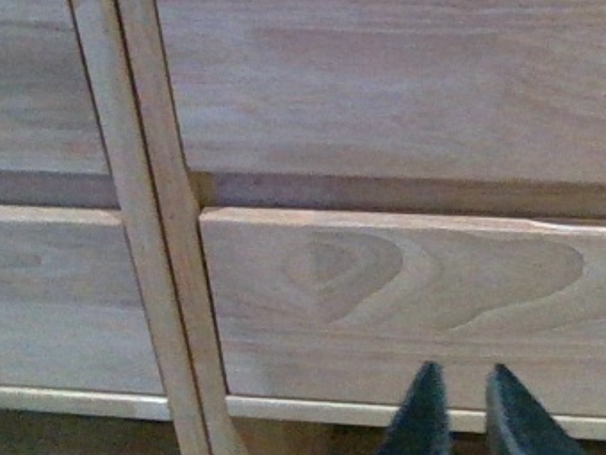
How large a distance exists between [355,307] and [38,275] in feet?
0.659

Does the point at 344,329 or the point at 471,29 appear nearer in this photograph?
the point at 471,29

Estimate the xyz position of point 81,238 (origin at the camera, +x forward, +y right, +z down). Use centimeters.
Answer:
(44.7, -13.1, 0.6)

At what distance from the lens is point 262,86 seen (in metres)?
0.369

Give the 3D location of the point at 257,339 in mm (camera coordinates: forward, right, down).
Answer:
(466, -28, 72)

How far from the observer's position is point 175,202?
0.419m

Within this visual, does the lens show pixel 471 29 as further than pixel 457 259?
No

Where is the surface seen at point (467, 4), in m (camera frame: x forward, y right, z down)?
(0.322, 0.076, -0.103)

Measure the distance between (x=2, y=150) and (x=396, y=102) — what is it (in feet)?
0.748

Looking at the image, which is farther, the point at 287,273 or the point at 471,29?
the point at 287,273

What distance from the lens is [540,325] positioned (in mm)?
413

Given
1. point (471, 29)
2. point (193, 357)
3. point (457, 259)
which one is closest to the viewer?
point (471, 29)

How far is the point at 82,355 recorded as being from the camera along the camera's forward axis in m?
0.503

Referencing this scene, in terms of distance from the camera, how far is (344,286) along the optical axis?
1.402 feet

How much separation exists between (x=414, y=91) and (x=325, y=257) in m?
0.117

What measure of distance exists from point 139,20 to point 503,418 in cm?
32.3

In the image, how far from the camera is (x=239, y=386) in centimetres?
49.3

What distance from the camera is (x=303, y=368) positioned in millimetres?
472

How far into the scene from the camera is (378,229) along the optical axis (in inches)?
15.71

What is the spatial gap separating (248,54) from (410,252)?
0.462 feet

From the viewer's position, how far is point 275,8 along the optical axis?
1.131 feet

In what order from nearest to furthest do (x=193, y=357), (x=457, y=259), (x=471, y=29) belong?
1. (x=471, y=29)
2. (x=457, y=259)
3. (x=193, y=357)

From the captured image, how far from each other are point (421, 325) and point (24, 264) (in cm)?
25.0
